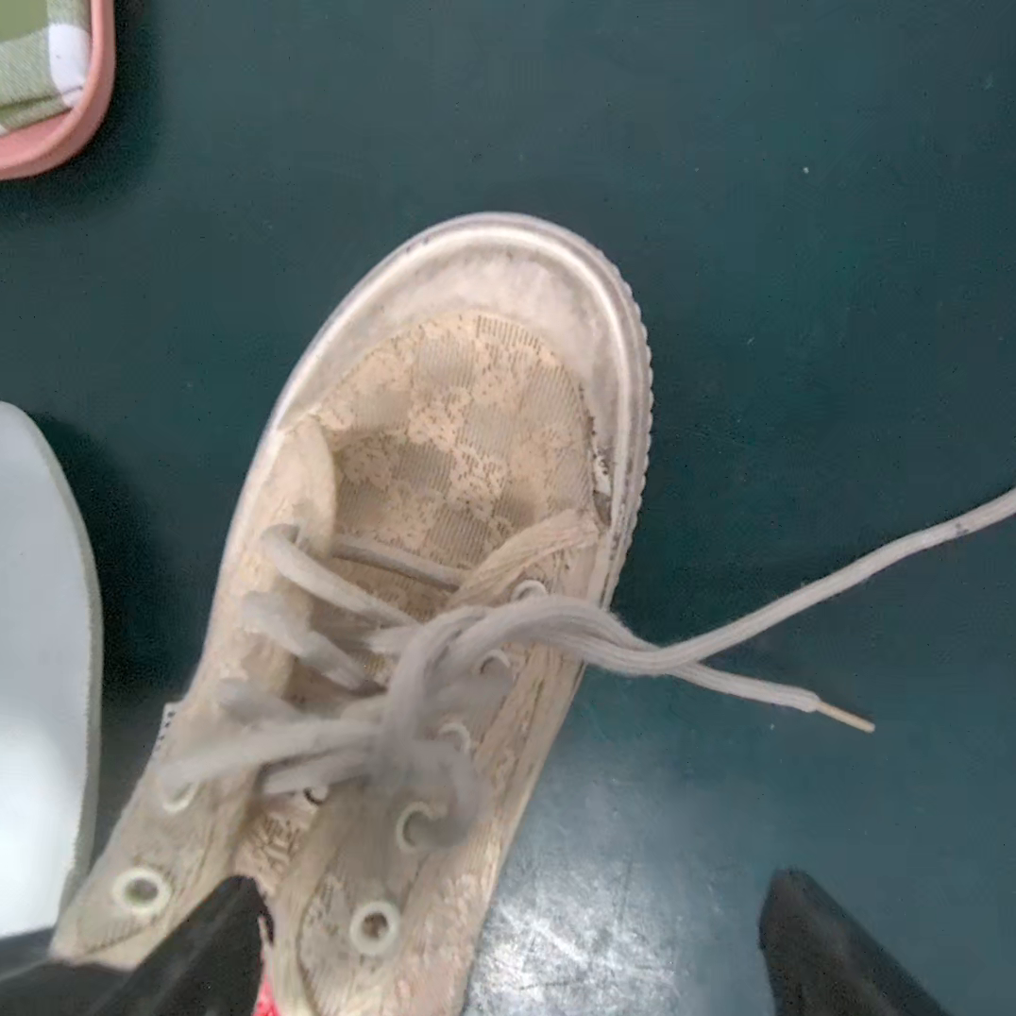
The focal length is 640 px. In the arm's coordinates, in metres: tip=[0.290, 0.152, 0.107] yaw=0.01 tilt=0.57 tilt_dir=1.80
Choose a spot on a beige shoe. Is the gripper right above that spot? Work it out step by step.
Beige shoe: pixel (517, 367)
Where the gripper would land: (525, 819)
Offset right in the image ~ -0.003 m
Offset up in the image ~ 0.101 m
Image right, in the arm's axes = (cos(yaw), sin(yaw)) = (cos(0.01), sin(0.01)) = (1.000, 0.010)
Image up, in the arm's axes = (-sin(yaw), cos(yaw)) = (-0.010, 1.000)
Move = offset right * image right + offset up * image up = -0.003 * (1.000, 0.010) + 0.101 * (-0.010, 1.000) = (-0.004, 0.101) m
Target = tip + move = (0.290, 0.152) + (-0.004, 0.101) = (0.286, 0.253) m
Distance to move = sqrt((-0.004)**2 + 0.101**2) = 0.101 m
Lined up (within 0.02 m)? 0.101 >= 0.02, so no
